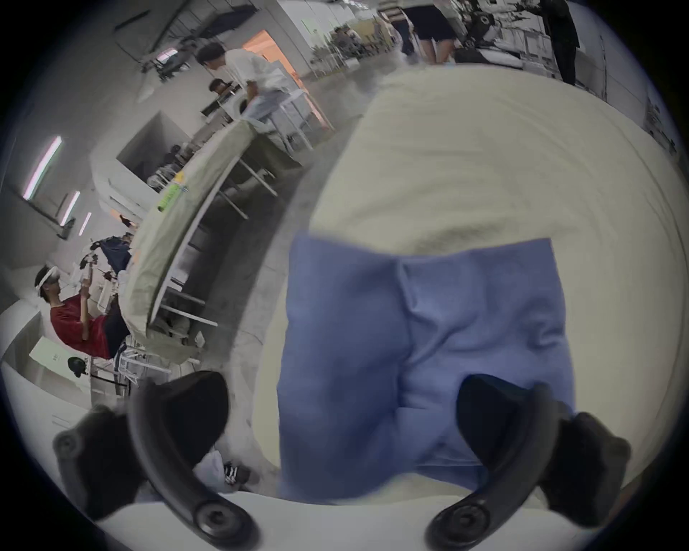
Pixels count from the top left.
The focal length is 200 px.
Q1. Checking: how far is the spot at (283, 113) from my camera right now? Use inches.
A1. 44.2 inches.

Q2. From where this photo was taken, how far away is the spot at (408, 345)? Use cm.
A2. 13.7 centimeters.

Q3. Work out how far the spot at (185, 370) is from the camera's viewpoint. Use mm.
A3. 1017 millimeters.

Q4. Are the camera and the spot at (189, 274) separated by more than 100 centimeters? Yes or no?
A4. Yes.

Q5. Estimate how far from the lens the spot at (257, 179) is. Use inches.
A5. 44.5 inches.

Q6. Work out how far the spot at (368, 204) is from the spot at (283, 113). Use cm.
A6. 148.0 centimeters.

